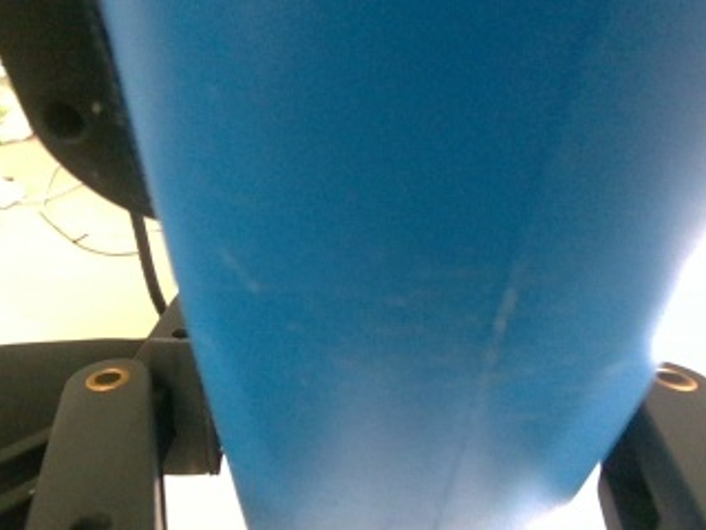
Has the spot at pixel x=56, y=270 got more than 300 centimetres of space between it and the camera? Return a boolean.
False

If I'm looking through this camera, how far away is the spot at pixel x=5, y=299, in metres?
Approximately 1.364 metres.

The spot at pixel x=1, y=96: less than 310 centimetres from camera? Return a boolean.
True

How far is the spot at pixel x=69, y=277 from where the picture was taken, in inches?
Maybe 56.6 inches.

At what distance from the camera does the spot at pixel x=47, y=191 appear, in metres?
Approximately 1.821 metres.

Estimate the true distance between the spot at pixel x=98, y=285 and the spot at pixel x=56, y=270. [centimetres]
My estimate is 18.7 centimetres.

